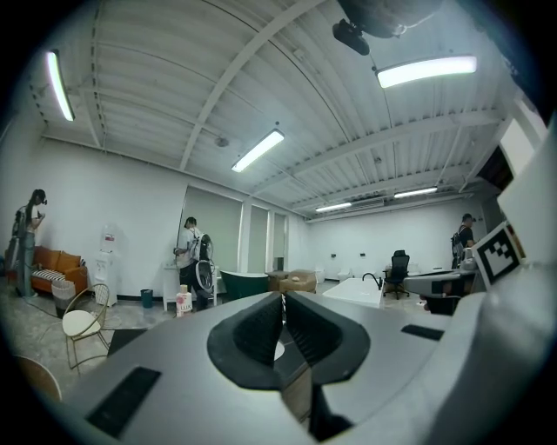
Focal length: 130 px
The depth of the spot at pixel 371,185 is 2.968 meters.
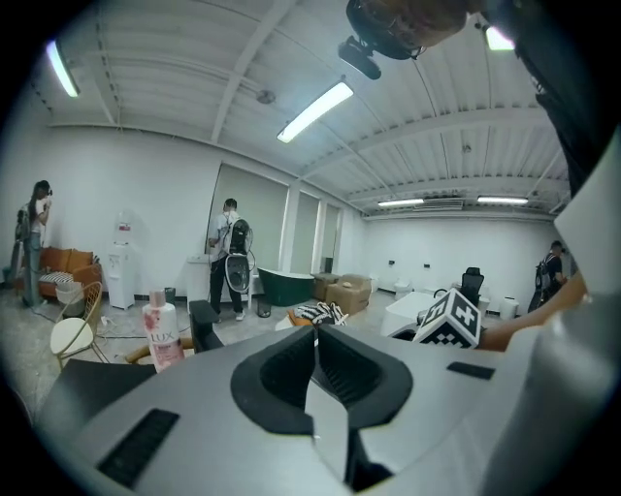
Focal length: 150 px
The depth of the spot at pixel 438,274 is 3.351 meters.
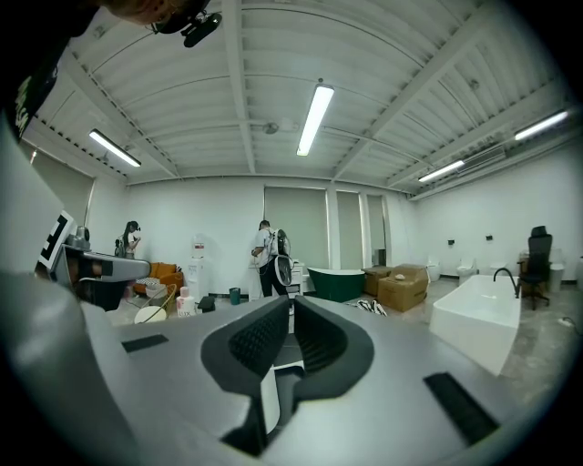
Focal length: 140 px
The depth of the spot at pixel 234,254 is 2.764 meters.
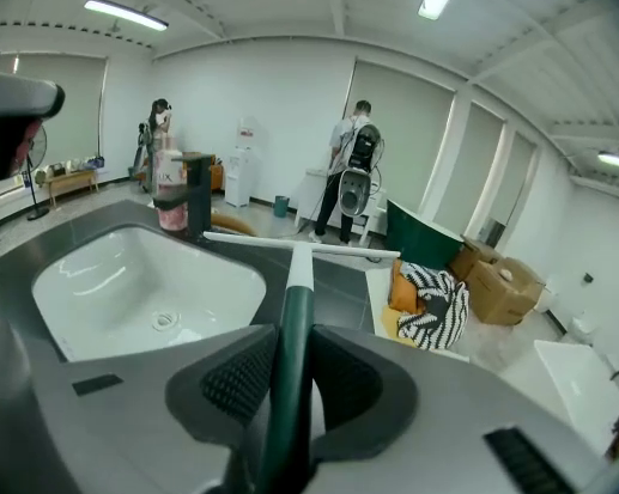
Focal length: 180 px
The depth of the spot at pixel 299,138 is 2.435 meters.
